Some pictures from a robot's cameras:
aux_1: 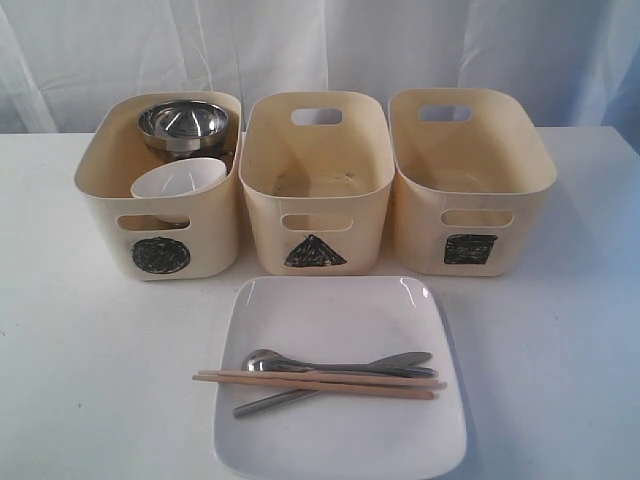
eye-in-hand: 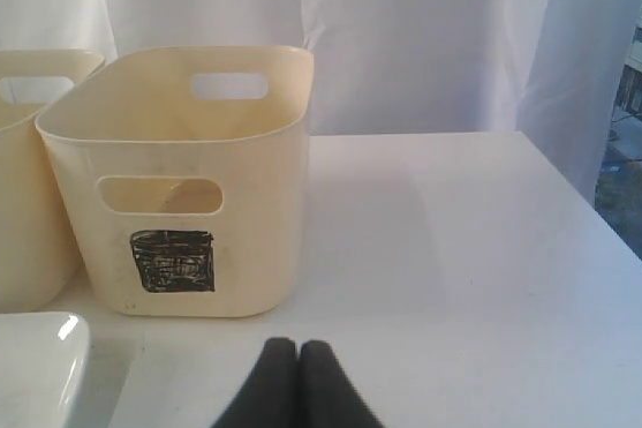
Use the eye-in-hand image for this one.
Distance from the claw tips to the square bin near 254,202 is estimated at 0.213 m.
